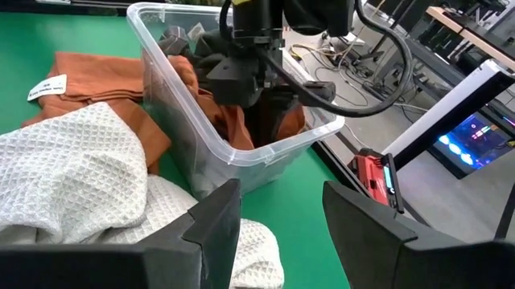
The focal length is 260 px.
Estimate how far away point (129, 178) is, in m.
0.248
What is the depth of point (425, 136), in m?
1.541
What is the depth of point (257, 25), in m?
0.258
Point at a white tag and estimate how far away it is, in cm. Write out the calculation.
Pixel: (52, 85)
Edges: (29, 91), (66, 83)
Apparent span = √((66 - 29)² + (91 - 83)²) = 38 px
Real span ≈ 5.0 cm
Distance from the camera = focal length · real span / apparent span = 260 · 5.0 / 38 = 34.2 cm
